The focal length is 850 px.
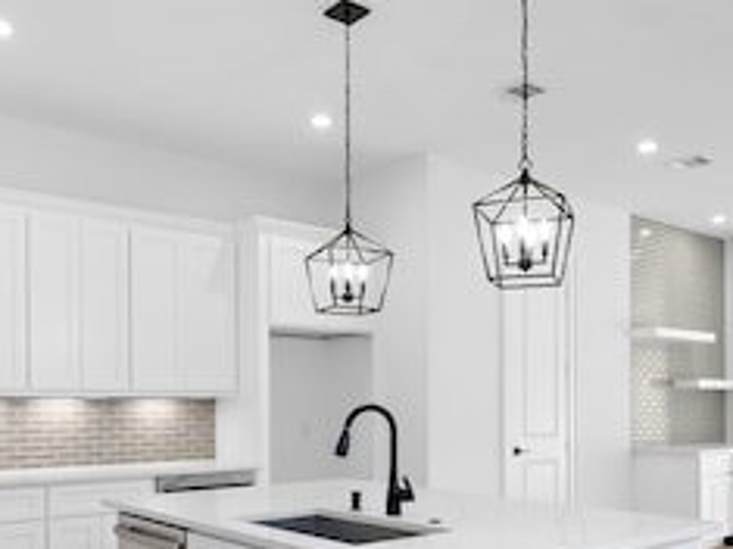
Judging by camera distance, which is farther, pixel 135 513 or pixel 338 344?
pixel 338 344

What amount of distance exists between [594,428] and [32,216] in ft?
14.5

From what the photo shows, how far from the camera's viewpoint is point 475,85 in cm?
451

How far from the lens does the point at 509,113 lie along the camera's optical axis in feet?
16.2

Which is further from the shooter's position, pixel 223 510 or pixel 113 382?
pixel 113 382

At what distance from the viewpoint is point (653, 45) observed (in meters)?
4.04

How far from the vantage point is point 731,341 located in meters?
8.52

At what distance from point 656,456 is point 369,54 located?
445cm

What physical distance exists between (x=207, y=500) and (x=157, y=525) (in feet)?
0.97

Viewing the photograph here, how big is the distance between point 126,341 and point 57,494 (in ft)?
3.16

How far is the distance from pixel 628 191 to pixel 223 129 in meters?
3.29

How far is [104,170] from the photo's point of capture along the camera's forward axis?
5295 mm

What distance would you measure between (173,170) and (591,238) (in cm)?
332

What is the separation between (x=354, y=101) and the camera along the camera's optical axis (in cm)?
472

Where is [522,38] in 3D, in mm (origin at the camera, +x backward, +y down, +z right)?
(-3824, -989, 673)

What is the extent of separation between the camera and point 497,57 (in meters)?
4.18

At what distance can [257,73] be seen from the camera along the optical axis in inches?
171

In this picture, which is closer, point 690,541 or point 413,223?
point 690,541

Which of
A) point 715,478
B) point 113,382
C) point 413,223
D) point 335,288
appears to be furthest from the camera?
point 715,478

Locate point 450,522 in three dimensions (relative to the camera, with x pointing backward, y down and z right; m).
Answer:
(-2.65, 0.81, 0.27)

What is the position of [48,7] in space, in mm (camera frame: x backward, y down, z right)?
(-3682, -1077, -1319)

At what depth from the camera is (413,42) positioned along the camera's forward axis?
157 inches

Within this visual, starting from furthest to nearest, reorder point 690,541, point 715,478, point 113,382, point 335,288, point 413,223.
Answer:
point 715,478 → point 413,223 → point 113,382 → point 335,288 → point 690,541
